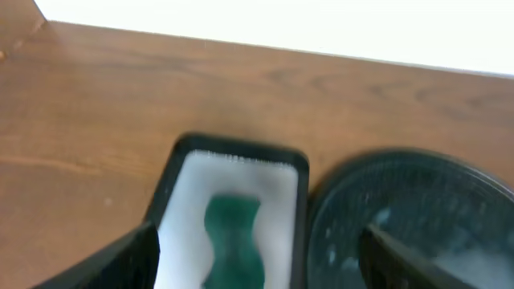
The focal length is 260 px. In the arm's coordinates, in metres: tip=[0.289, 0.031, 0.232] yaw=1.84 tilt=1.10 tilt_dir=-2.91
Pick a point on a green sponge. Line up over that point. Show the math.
Green sponge: pixel (233, 240)
Spot straight below the gripper: below the picture
Offset right in the picture ~ -0.014 m
Offset up in the picture ~ 0.060 m
Picture right, in the arm's axes = (cos(yaw), sin(yaw)) = (cos(1.84), sin(1.84)) = (-0.266, 0.964)
Picture up, in the arm's axes = (-sin(yaw), cos(yaw)) = (-0.964, -0.266)
Move = offset right * picture right + offset up * picture up = -0.014 * (-0.266, 0.964) + 0.060 * (-0.964, -0.266) = (-0.054, -0.029) m
New position = tip + move = (0.289, 0.031) + (-0.054, -0.029) = (0.235, 0.002) m
Distance to move = sqrt((-0.054)**2 + (-0.029)**2) = 0.061 m
Lined up before the move (within 0.02 m)? 0.061 >= 0.02, so no
